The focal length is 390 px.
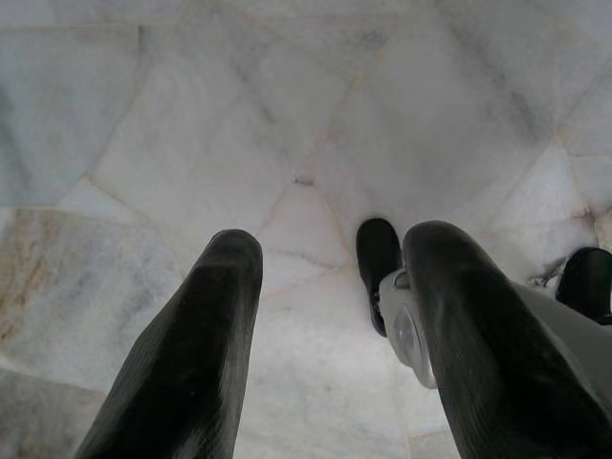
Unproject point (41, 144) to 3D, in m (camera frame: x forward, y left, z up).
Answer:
(0.750, 0.516, 0.162)

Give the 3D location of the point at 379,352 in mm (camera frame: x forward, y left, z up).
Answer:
(674, -126, -217)

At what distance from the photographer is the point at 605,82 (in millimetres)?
619

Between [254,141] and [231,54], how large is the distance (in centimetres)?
16.1

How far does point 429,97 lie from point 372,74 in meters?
0.105

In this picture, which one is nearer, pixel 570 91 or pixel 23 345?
pixel 570 91

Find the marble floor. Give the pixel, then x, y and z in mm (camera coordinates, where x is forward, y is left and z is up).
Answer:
(239, 114), at (689, 120, 203)

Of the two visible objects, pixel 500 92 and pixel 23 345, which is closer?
pixel 500 92

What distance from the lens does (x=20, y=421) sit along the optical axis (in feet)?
2.583

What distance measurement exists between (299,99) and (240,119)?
111mm

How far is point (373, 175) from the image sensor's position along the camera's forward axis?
661mm

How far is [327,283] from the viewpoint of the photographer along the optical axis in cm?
67.9

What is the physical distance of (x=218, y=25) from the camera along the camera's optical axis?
68.8 centimetres

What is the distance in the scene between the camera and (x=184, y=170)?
2.322ft

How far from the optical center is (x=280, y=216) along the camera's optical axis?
0.685 meters

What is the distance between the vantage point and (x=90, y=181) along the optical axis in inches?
28.49

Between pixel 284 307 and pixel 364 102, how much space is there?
0.384 metres
